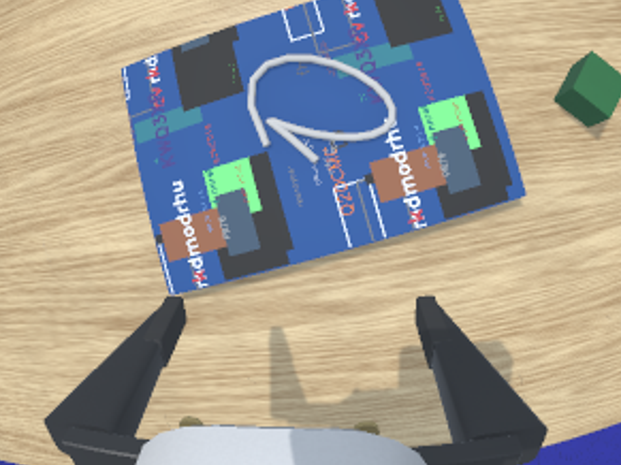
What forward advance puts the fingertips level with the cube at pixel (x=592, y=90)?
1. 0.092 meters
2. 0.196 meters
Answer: 1.
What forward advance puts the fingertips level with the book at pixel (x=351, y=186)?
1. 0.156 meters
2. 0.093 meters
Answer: 2.
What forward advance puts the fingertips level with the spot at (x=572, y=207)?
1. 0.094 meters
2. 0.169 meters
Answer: 1.
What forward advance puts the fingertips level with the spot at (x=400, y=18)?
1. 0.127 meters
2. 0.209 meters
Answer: 1.
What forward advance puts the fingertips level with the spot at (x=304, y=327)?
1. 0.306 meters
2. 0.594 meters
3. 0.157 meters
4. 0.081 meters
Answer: 4.
